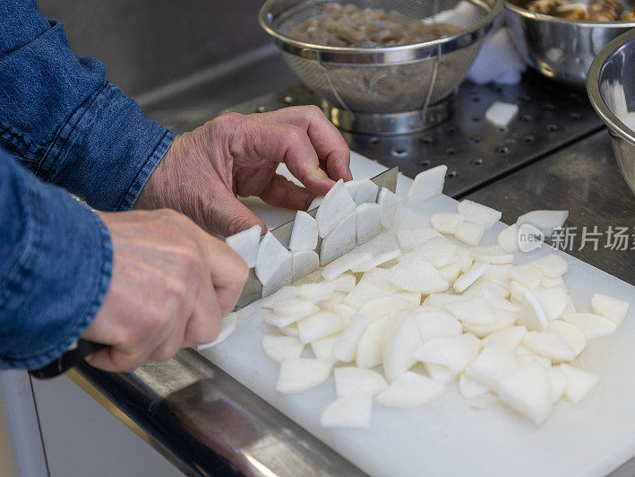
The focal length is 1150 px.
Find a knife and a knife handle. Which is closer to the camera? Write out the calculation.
Knife: pixel (244, 296), depth ≈ 83.0 cm
Knife handle: pixel (67, 359), depth ≈ 70.7 cm
Compare the depths: 70.7 < 83.0
Answer: knife handle
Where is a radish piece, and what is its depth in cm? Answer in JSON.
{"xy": [410, 392], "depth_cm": 74.9}
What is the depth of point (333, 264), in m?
0.861
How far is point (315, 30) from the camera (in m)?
1.078
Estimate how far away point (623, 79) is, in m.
0.938
